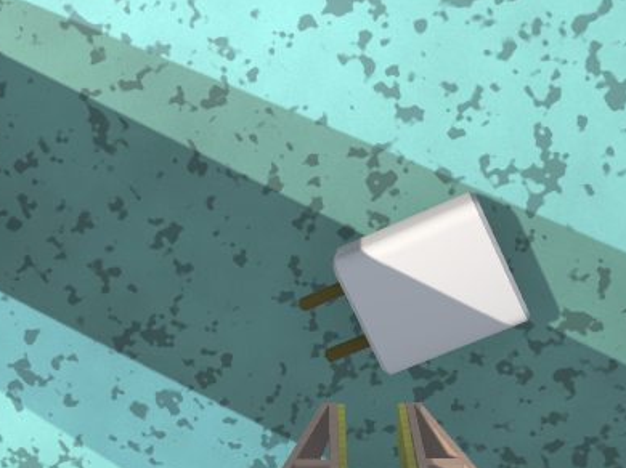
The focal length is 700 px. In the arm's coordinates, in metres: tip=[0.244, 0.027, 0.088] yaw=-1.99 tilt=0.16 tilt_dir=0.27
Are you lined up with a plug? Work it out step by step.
Plug: pixel (424, 286)
Spot straight below the gripper: (377, 286)
Offset right in the image ≈ 0.014 m
Offset up in the image ≈ 0.001 m
Image right, in the arm's axes = (cos(yaw), sin(yaw)) = (cos(-1.99), sin(-1.99)) = (-0.407, -0.913)
Image up, in the arm's axes = (-sin(yaw), cos(yaw)) = (0.913, -0.407)
Move = offset right × image right + offset up × image up = 0.014 × (-0.407, -0.913) + 0.001 × (0.913, -0.407) = (-0.005, -0.013) m
Goal = tip + move = (0.244, 0.027) + (-0.005, -0.013) = (0.239, 0.014) m
Distance to move = √((-0.005)² + (-0.013)²) = 0.014 m
Lined up (within 0.02 m)? 0.014 < 0.02, so yes
